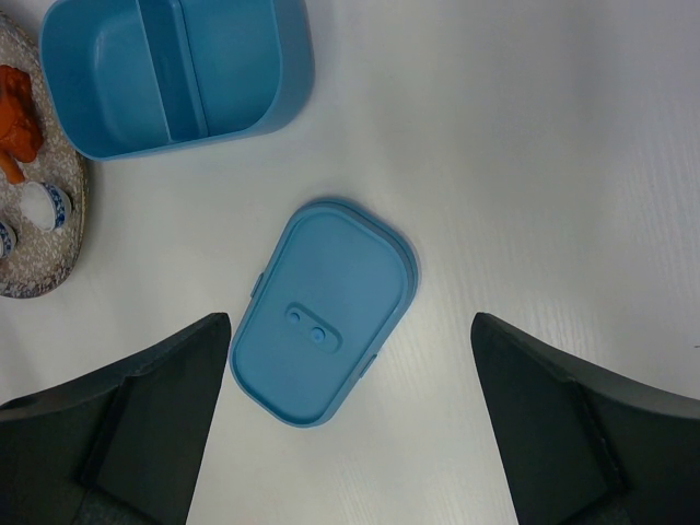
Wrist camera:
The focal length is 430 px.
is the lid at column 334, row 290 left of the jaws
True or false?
True.
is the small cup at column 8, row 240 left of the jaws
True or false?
True.
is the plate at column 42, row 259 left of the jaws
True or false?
True.
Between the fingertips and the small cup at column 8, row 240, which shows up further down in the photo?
The fingertips.
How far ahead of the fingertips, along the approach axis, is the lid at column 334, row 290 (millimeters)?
Roughly 99 millimeters.
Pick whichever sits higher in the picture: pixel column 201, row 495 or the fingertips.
The fingertips.
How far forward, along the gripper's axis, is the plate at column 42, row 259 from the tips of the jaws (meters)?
Roughly 0.187 meters.
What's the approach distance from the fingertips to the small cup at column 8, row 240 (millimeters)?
Roughly 198 millimeters.
